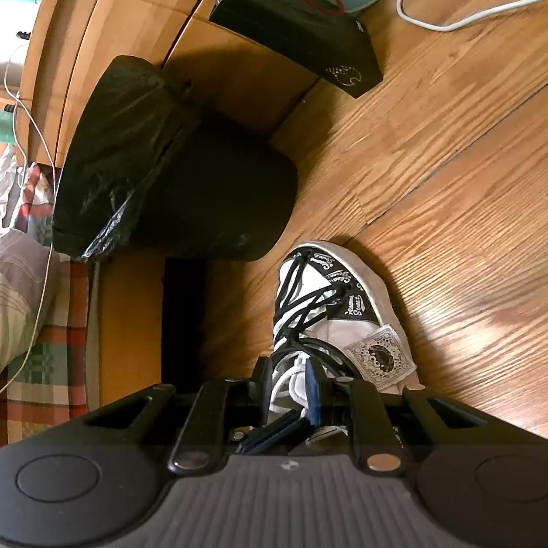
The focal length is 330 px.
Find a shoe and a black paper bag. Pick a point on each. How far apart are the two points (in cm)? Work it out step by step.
Shoe: at (333, 310), depth ≈ 26.5 cm
Black paper bag: at (280, 15), depth ≈ 24.7 cm
Offset in the image plane ≈ 30.5 cm
Depth offset = 26.5 - 24.7 = 1.8 cm
Distance = √(offset in the image plane² + depth offset²) = √(30.5² + 1.8²) = 30.6 cm
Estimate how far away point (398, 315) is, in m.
0.274
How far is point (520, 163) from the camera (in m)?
0.191
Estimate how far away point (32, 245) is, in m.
0.380
